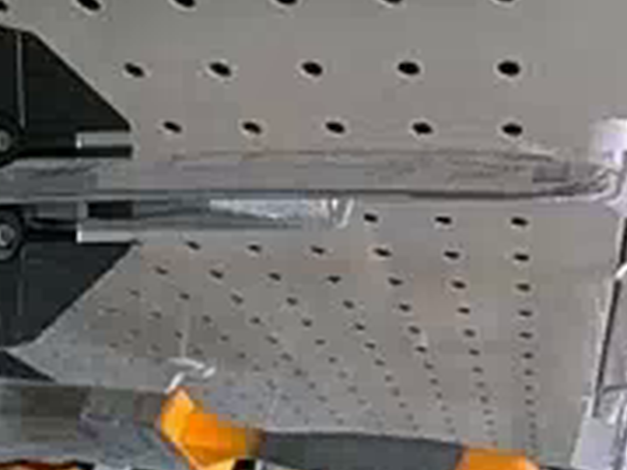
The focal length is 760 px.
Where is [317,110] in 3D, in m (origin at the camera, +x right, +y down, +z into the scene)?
(0.002, -0.043, 0.264)

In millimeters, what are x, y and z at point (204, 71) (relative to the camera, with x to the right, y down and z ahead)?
(-36, -55, 262)

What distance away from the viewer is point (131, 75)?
275 millimetres

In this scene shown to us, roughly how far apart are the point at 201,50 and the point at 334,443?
157 mm

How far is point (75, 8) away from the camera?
9.98 inches

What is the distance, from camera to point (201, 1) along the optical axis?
0.238m

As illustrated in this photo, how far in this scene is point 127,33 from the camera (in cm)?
25.5

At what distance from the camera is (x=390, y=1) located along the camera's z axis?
0.220 m

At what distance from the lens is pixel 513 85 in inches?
9.17

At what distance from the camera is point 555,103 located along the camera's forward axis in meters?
0.236

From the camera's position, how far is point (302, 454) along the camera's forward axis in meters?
0.308

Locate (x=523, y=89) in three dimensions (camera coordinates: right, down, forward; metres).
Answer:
(0.067, -0.047, 0.233)

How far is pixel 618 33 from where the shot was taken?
0.207 metres
